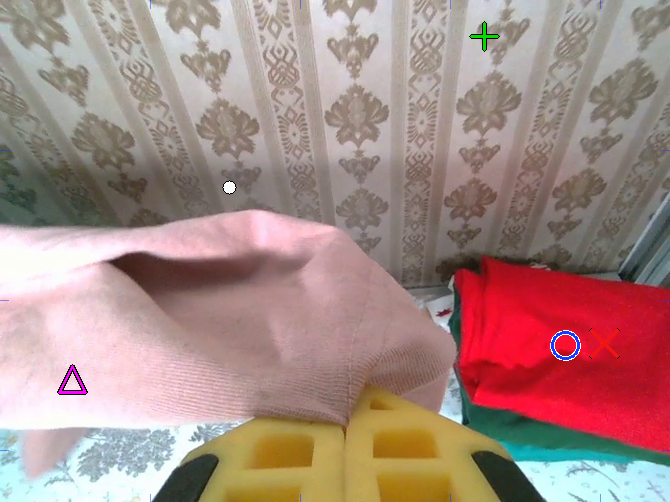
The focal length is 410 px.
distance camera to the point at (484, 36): 38 cm
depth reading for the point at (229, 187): 50 cm
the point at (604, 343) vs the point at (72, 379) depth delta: 36 cm
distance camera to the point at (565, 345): 46 cm
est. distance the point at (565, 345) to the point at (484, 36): 34 cm
